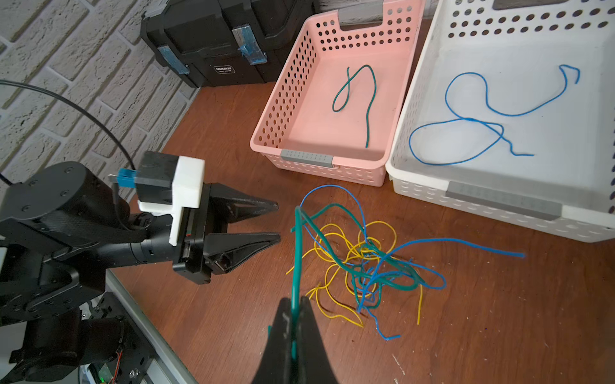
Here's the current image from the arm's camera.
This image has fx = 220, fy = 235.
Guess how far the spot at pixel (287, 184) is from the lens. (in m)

0.385 metres

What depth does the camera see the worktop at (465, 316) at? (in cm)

23.6 centimetres

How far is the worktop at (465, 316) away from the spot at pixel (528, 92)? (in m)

0.290 metres

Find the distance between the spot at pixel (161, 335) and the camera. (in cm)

36.7 centimetres

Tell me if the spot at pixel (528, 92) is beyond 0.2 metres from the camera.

yes

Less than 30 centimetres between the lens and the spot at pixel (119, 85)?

no

